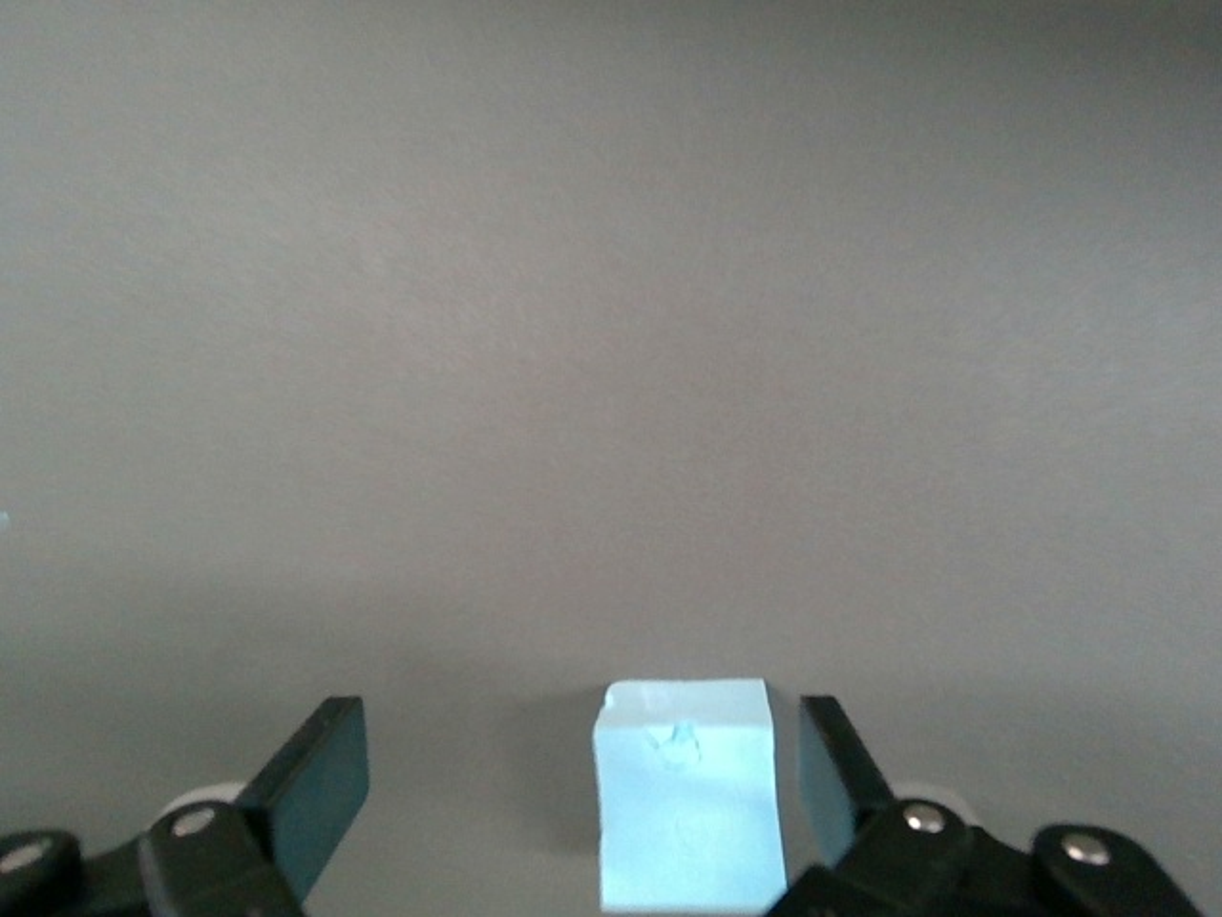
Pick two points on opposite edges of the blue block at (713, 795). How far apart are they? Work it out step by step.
Actual size ≈ 5.6 cm
Endpoints: (599, 801), (776, 792)
Apparent size = √((776 − 599)² + (801 − 792)²) = 177 px
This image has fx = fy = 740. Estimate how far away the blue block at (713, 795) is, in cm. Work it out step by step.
Distance from the camera = focal length × actual size / apparent size = 740 × 5.6 / 177 = 23.4 cm
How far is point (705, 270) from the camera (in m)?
0.299
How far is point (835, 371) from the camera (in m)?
0.294
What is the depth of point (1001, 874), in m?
0.099
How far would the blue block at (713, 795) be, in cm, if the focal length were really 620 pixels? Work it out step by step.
Distance from the camera = focal length × actual size / apparent size = 620 × 5.6 / 177 = 19.6 cm
